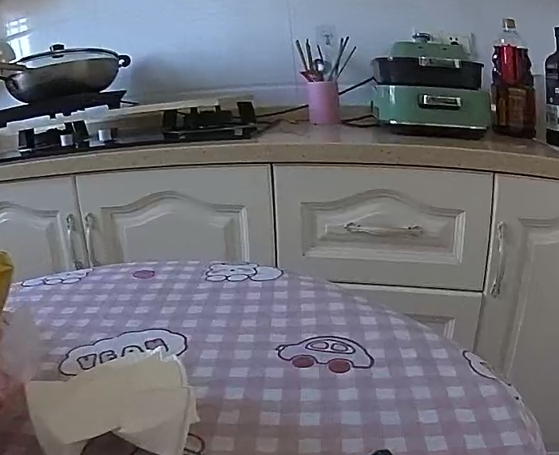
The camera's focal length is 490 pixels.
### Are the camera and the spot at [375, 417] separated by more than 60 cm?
no

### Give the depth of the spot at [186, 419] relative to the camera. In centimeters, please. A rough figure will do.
24 cm

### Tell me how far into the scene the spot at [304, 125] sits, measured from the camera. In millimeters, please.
1206 mm

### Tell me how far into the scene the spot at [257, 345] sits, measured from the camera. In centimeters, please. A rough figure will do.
36 cm

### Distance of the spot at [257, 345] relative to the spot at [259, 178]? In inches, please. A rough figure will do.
22 in

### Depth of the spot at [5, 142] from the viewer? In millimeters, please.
1552 mm

